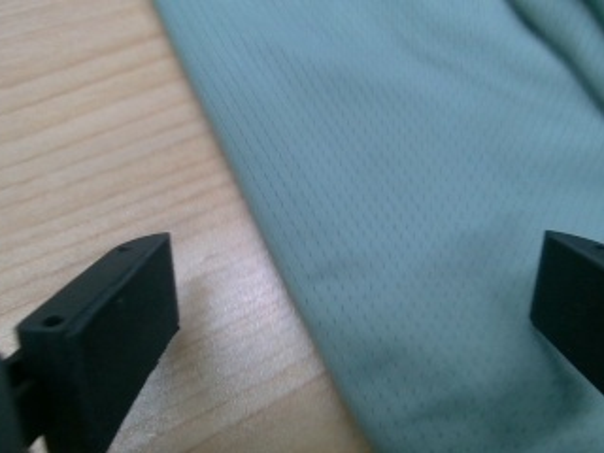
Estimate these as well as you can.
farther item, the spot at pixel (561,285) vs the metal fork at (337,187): Not found
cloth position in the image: (401,170)
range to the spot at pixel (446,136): 4.8 inches
